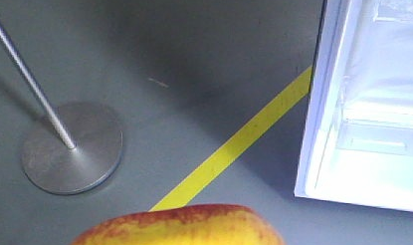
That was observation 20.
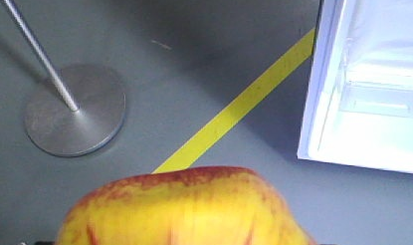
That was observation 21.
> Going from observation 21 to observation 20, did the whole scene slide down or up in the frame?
down
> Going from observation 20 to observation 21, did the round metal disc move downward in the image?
no
